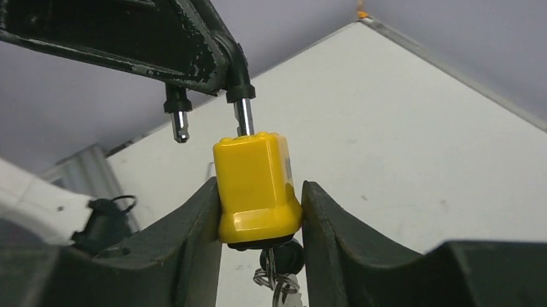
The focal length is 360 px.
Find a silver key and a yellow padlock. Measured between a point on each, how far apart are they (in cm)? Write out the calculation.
Silver key: at (286, 287), depth ≈ 12.7 cm
Yellow padlock: at (262, 209), depth ≈ 11.8 cm
Gap across the image ≈ 3.1 cm
Depth gap = 12.7 - 11.8 = 0.9 cm
Total distance = √(gap across the image² + depth gap²) = √(3.1² + 0.9²) = 3.2 cm
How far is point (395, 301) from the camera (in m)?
0.050
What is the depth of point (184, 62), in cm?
12.1
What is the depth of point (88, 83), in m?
0.668
